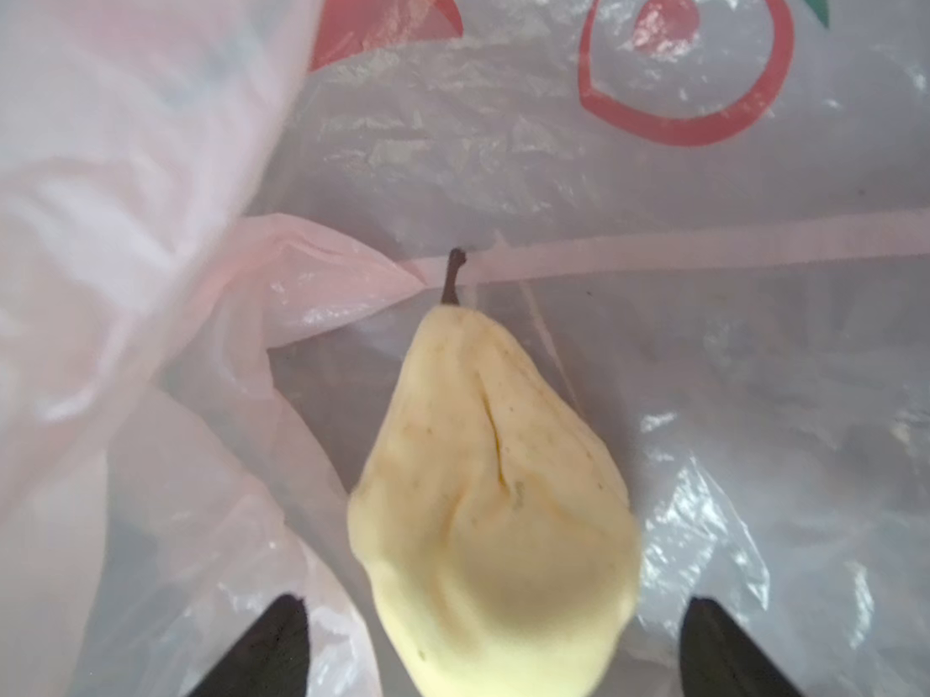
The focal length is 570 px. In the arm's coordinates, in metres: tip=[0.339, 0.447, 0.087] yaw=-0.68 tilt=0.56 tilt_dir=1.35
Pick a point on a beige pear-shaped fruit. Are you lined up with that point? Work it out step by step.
Beige pear-shaped fruit: pixel (490, 623)
Going straight down, the gripper lands at: (548, 543)
Offset right in the picture ≈ -0.011 m
Offset up in the picture ≈ -0.014 m
Picture right, in the arm's axes = (cos(yaw), sin(yaw)) = (cos(-0.68), sin(-0.68)) = (0.778, -0.629)
Picture up, in the arm's axes = (-sin(yaw), cos(yaw)) = (0.629, 0.778)
Move = offset right × picture right + offset up × picture up = -0.011 × (0.778, -0.629) + (-0.014) × (0.629, 0.778) = (-0.017, -0.004) m
Target = tip + move = (0.339, 0.447) + (-0.017, -0.004) = (0.322, 0.443) m
Distance to move = √((-0.017)² + (-0.004)²) = 0.017 m
Lined up (within 0.02 m)? 0.017 < 0.02, so yes
